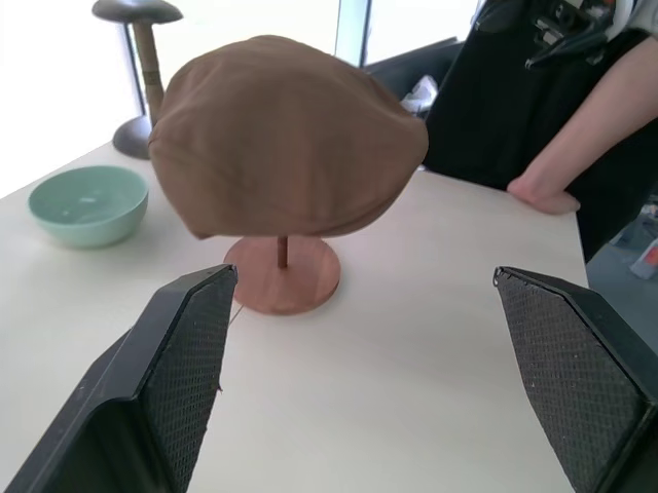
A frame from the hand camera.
Am I right that the green bowl is wider than 21 cm?
no
depth of the grey stand
I need it in cm.
63.4 cm
Give the depth of the cap relative to the camera. I need it in cm.
29.2 cm
Report the depth value at the green bowl. I need it in cm.
51.7 cm
